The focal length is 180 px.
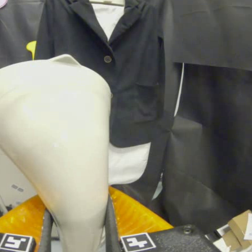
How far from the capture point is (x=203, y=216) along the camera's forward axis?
100.8 cm

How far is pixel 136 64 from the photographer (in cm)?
51.9

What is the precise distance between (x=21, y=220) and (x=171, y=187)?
1319 millimetres

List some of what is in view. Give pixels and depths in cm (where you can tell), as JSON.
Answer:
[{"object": "white shirt", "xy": [129, 163]}, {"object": "white cone-shaped garment steamer", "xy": [49, 139]}, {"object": "black jacket", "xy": [110, 60], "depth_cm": 47.6}]

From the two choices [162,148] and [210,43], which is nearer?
[210,43]

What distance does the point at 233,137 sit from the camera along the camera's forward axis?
0.88 meters

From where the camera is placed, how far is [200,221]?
1017mm

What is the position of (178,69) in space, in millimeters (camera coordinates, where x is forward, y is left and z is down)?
(1069, -343, -395)

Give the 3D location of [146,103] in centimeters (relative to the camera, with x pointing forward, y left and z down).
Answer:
(58.1, -6.7, -8.0)

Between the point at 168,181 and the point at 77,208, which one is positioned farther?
the point at 168,181

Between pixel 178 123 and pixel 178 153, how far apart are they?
22.6 cm

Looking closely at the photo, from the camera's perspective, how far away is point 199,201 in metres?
1.05

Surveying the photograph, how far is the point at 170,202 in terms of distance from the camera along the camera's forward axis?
4.079ft

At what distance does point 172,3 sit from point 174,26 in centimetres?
21.6

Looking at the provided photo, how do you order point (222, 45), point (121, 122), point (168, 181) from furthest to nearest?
point (168, 181) > point (222, 45) > point (121, 122)

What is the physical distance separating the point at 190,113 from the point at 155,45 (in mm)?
714

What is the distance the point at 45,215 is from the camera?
0.297 feet

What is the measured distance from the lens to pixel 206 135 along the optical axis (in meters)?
1.04
